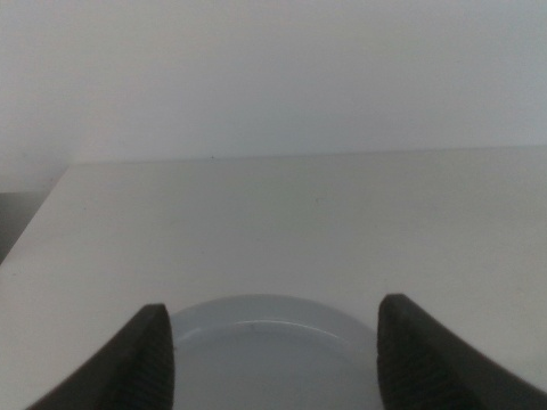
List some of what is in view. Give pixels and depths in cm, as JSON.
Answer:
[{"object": "grey bowl", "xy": [262, 341], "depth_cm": 35.8}]

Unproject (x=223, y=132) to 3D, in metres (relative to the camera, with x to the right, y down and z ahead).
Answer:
(-0.060, -0.088, 0.622)

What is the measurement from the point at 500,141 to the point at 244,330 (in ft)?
1.46

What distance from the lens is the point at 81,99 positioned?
0.59m

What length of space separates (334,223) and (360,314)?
0.442 feet

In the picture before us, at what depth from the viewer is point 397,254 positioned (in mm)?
451

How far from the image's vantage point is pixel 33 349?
1.159 ft

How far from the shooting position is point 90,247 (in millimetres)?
466

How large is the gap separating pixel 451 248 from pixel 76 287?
319mm

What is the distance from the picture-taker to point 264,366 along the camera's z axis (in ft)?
1.11

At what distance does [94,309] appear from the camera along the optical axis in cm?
39.0

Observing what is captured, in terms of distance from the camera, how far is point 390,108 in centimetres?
61.9

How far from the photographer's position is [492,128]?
0.64 meters

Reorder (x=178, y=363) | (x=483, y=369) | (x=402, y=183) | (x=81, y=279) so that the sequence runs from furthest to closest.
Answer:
(x=402, y=183) > (x=81, y=279) > (x=178, y=363) > (x=483, y=369)

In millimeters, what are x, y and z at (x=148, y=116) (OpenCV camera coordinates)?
(-148, -105, 608)

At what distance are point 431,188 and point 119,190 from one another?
34.2 cm

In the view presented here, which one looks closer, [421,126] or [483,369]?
[483,369]

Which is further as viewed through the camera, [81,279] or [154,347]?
[81,279]
